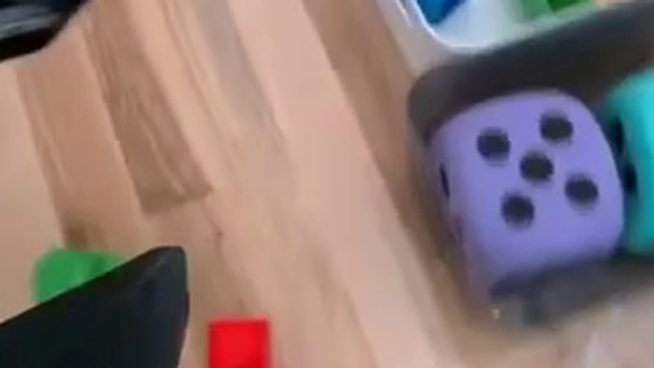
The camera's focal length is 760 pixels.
Prompt: Hit the purple die near (519, 151) from its right side, as seen in the image: would it move toward the picture's middle?
(A) no (B) yes
Response: (B)

Prompt: Measuring x from the photo's centre, increasing to the left, is the purple die near (519, 151)'s horizontal error negative or positive?
(A) negative (B) positive
Response: (A)

